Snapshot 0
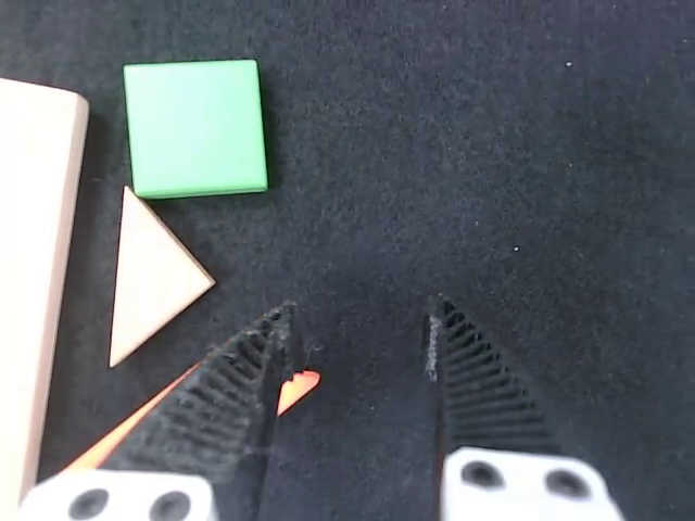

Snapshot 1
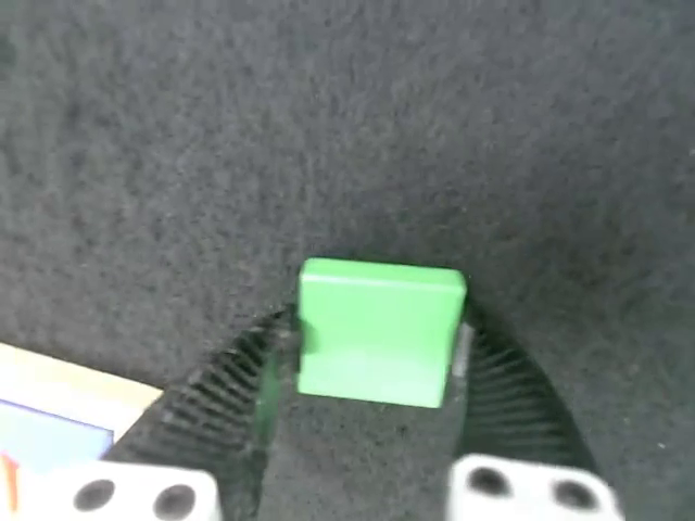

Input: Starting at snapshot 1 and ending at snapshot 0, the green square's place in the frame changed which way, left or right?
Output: left
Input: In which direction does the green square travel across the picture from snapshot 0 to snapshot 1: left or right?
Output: right
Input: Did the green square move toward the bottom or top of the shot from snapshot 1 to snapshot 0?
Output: top
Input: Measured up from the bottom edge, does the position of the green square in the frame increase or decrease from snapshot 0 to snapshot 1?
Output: decrease
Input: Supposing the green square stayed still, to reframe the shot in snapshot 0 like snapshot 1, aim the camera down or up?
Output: up
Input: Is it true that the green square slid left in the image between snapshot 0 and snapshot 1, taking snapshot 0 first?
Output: no
